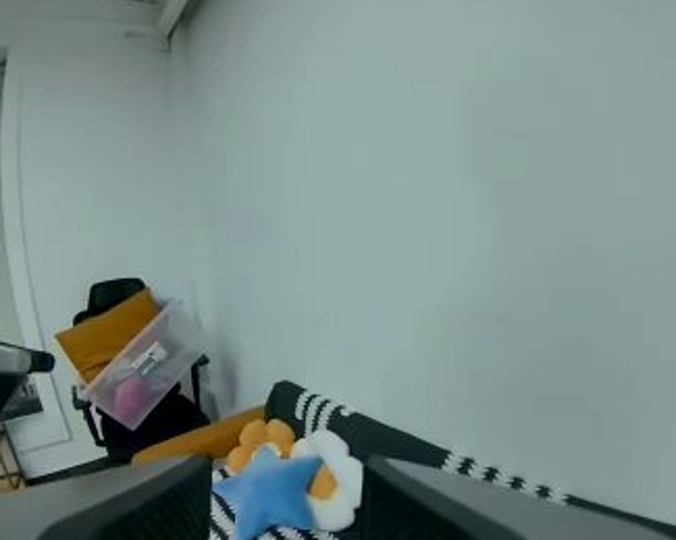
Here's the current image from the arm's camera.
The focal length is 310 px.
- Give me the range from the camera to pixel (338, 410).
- 39.8 in
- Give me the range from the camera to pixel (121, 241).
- 60.1 in
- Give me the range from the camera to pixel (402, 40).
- 30.2 in
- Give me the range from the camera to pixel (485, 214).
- 27.0 in
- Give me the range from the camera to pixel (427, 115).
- 29.7 in
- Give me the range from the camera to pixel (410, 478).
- 2.9 in
